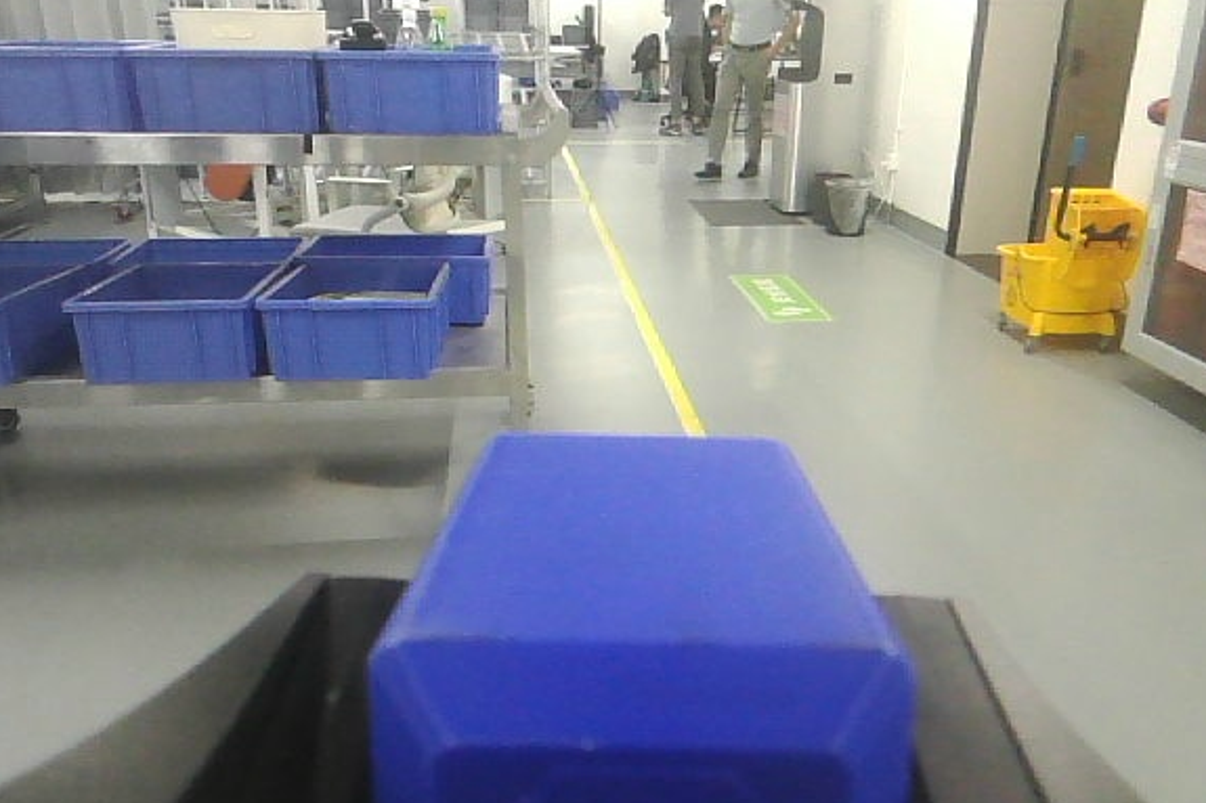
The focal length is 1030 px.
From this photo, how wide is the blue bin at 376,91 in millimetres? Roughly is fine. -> 152mm
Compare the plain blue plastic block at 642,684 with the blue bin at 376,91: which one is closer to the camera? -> The plain blue plastic block
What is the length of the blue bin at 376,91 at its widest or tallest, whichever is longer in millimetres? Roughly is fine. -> 331mm
